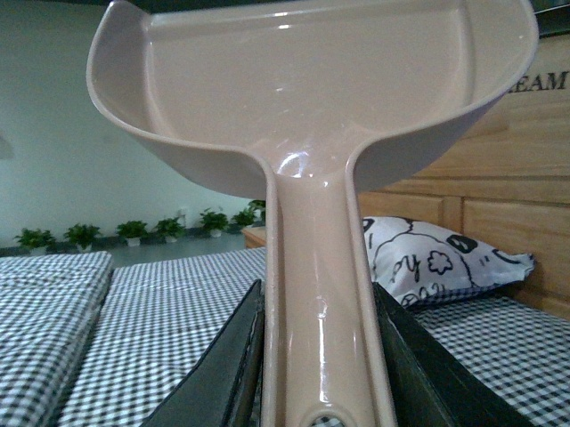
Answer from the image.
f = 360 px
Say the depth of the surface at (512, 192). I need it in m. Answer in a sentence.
In this image, the depth of the surface at (512, 192) is roughly 0.835 m.
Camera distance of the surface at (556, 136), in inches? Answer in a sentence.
The surface at (556, 136) is at a depth of 28.9 in.
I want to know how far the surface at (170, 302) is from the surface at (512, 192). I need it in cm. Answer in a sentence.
Measured in 3D, the distance from the surface at (170, 302) to the surface at (512, 192) is 98.4 cm.
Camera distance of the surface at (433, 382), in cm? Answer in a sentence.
From the viewpoint of this photo, the surface at (433, 382) is 6.5 cm away.
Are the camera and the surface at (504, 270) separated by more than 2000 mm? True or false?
False
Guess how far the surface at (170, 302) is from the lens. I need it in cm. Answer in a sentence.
Along the camera's viewing axis, the surface at (170, 302) is 109.7 cm out.
